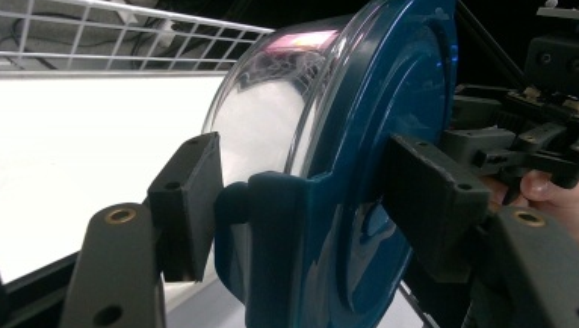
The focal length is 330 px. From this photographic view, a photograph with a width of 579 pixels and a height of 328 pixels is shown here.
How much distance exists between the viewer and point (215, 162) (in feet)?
0.341

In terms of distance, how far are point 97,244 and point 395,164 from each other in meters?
0.087

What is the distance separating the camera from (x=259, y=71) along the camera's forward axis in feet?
0.479

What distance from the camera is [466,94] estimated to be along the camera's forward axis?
239 mm

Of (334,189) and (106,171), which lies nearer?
(334,189)

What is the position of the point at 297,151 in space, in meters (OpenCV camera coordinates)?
(0.002, -0.004, 0.098)

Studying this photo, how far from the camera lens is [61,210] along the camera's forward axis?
1.059 feet

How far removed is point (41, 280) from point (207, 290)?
1.143 ft

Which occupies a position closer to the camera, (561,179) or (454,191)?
(454,191)

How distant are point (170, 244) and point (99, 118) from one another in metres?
0.398

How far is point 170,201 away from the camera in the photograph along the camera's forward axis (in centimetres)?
7.7

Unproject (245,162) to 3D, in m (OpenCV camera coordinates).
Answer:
(-0.017, -0.001, 0.128)

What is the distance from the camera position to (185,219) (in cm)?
7.8

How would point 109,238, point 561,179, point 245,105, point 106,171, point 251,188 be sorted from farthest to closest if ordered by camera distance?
1. point 106,171
2. point 561,179
3. point 245,105
4. point 251,188
5. point 109,238

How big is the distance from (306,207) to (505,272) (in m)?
0.044

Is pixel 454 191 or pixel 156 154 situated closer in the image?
pixel 454 191

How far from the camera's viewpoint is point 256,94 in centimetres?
14.0

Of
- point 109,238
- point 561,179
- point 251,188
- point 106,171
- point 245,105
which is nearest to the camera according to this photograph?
point 109,238

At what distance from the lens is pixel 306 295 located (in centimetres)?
9.2

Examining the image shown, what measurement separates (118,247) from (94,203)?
0.336m

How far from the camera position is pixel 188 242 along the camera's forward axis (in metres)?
0.079

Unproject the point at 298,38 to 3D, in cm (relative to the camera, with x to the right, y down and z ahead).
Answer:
(0.4, -5.4, 14.2)

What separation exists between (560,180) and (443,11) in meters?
0.113
